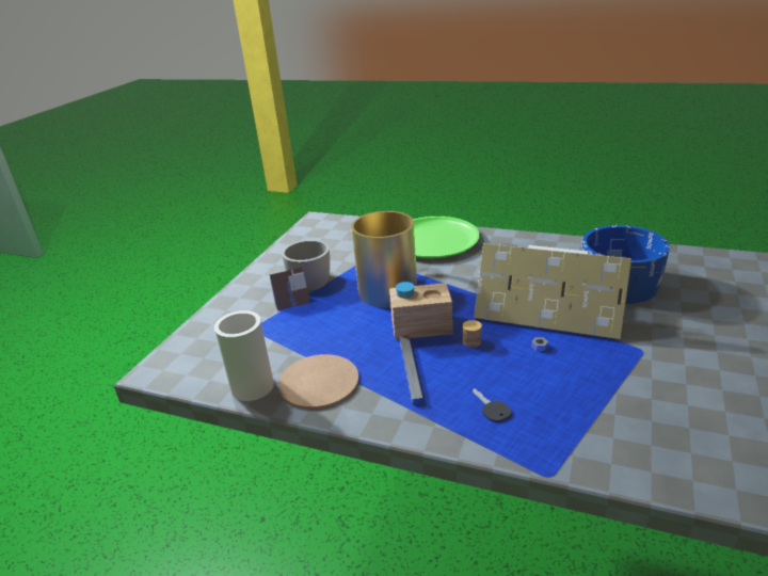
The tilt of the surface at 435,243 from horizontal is 0 degrees.
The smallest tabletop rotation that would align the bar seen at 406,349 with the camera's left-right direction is 85 degrees.
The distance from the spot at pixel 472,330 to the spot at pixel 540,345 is 8.1 cm.
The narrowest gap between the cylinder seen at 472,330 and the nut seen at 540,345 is 5.9 cm.
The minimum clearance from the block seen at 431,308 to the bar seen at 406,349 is 0.5 cm.
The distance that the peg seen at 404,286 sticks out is 1.0 cm.
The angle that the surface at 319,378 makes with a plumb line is 90 degrees.
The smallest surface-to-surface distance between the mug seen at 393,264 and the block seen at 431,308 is 3.0 cm.
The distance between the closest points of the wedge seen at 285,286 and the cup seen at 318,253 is 0.8 cm.
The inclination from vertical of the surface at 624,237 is 2 degrees.
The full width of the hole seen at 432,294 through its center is 2.3 cm.
